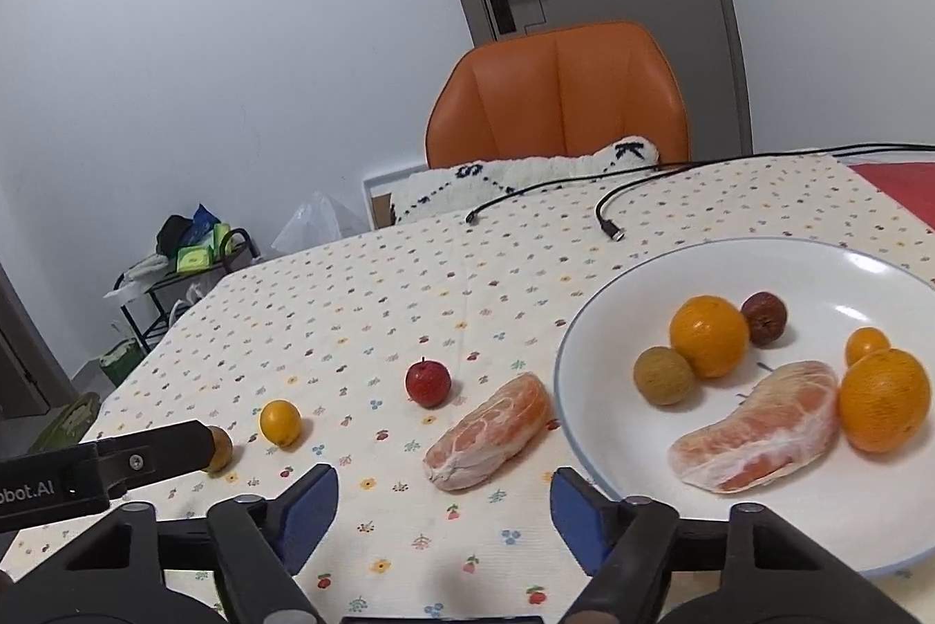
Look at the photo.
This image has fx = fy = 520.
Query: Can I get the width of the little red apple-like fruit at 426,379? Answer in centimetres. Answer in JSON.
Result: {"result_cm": 2.4}
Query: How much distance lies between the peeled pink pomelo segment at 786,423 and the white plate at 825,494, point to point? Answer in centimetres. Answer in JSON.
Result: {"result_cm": 3.4}
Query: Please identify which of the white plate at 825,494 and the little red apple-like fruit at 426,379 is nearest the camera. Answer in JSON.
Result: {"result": "white plate"}
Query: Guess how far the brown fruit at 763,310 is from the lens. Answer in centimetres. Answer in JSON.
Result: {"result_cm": 21.9}
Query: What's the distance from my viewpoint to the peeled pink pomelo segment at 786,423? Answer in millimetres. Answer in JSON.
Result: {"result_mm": 163}
